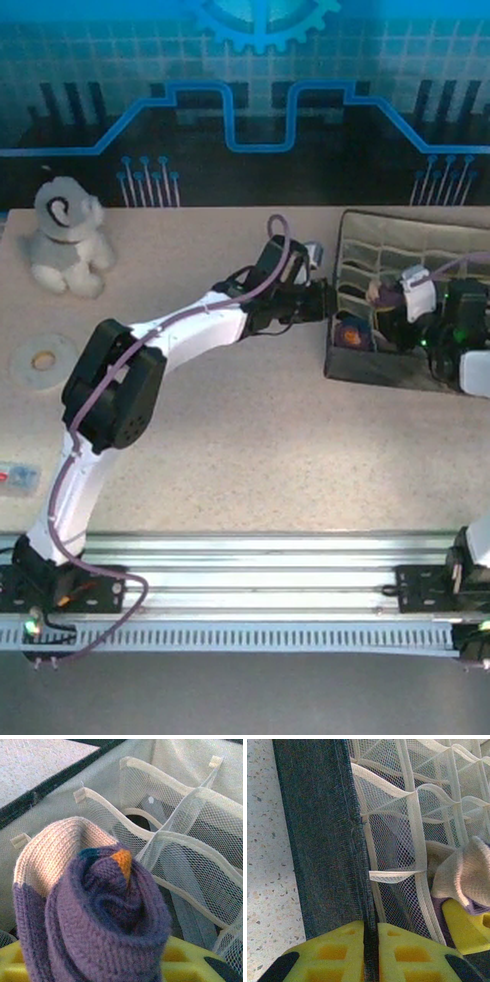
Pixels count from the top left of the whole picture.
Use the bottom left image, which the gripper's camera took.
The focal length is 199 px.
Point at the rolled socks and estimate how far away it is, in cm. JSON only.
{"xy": [95, 916], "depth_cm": 5.5}
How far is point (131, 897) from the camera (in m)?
0.067
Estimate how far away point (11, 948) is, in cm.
7.0
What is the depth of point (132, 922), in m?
0.063
